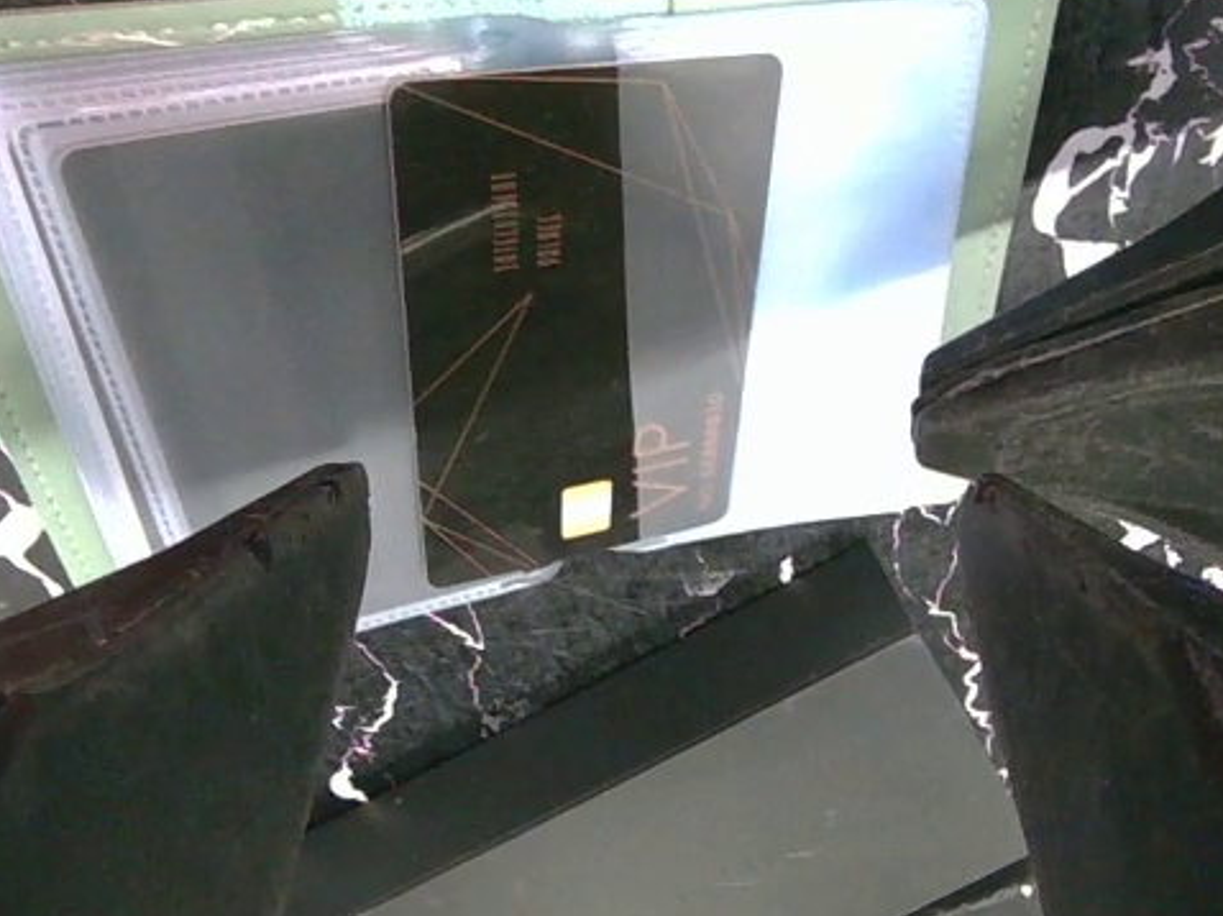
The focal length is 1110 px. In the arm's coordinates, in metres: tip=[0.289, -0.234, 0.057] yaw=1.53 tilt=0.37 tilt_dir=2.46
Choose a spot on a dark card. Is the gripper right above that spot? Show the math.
Dark card: at (579, 172)
Spot straight below the gripper: (613, 359)
Error right in the picture ≈ -0.004 m
Error up in the picture ≈ 0.033 m
Picture right, in the arm's axes = (cos(yaw), sin(yaw)) = (cos(1.53), sin(1.53)) = (0.041, 0.999)
Picture up, in the arm's axes = (-sin(yaw), cos(yaw)) = (-0.999, 0.041)
Move = error right × picture right + error up × picture up = -0.004 × (0.041, 0.999) + 0.033 × (-0.999, 0.041) = (-0.033, -0.003) m
Goal = tip + move = (0.289, -0.234) + (-0.033, -0.003) = (0.256, -0.237) m
Length of the move = √((-0.033)² + (-0.003)²) = 0.033 m
Lined up (within 0.02 m)? 0.033 ≥ 0.02, so no
